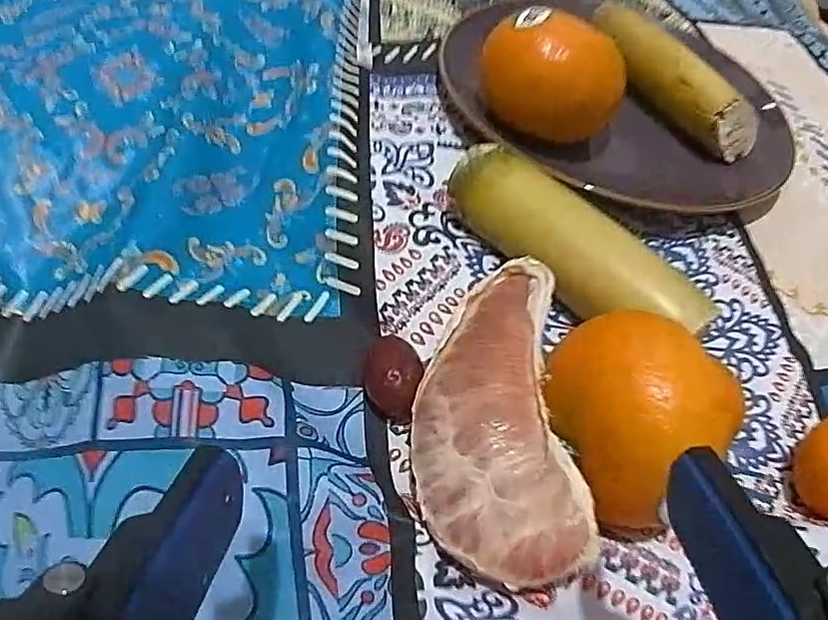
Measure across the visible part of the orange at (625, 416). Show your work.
Actual span ~ 4.7 cm
Opposite edges: (580, 469), (694, 337)
Apparent span = sqrt((694 - 580)**2 + (469 - 337)**2) = 174 px
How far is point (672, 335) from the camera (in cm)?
15.9
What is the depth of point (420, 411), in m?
0.181
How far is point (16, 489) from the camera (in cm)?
16.7
